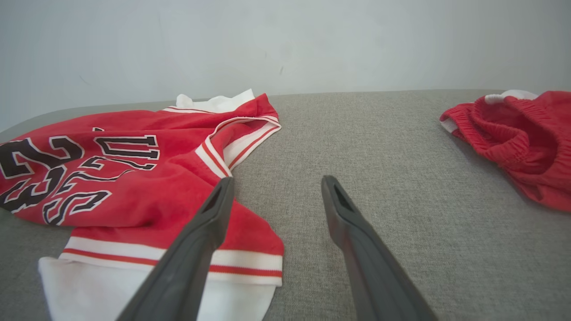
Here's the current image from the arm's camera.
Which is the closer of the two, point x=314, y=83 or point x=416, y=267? Looks like point x=416, y=267.
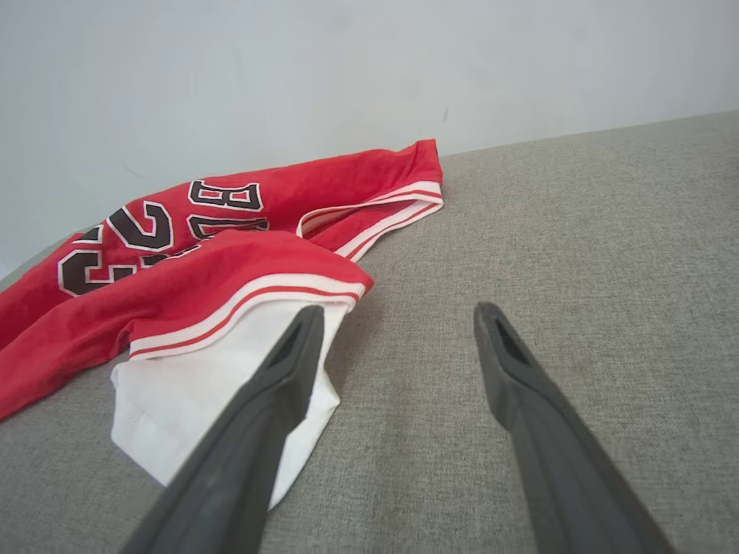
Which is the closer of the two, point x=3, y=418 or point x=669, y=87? Looks like point x=3, y=418.
